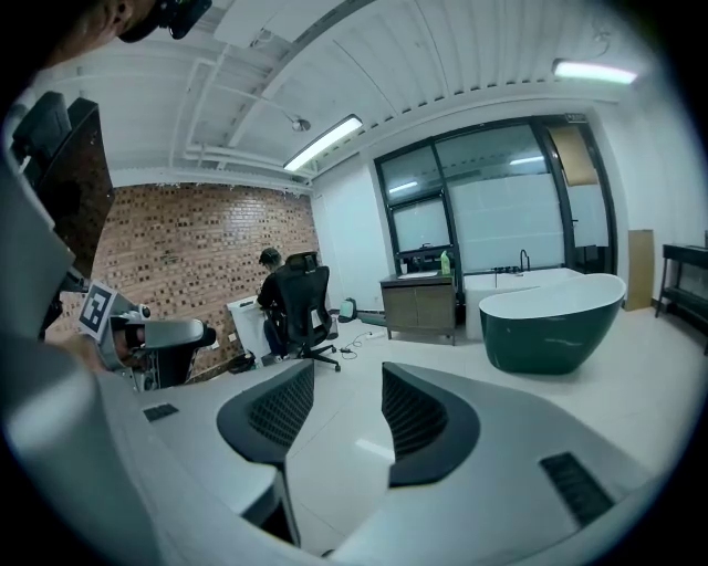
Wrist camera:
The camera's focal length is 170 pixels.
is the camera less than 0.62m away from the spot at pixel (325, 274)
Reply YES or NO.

NO

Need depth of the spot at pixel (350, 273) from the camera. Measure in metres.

2.86

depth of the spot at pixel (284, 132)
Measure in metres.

1.61

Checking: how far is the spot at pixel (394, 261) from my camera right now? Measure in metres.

2.62

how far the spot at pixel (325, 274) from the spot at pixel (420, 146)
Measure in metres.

2.37

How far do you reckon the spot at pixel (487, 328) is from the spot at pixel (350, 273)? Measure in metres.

2.15

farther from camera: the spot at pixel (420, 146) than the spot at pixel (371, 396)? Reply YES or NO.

YES

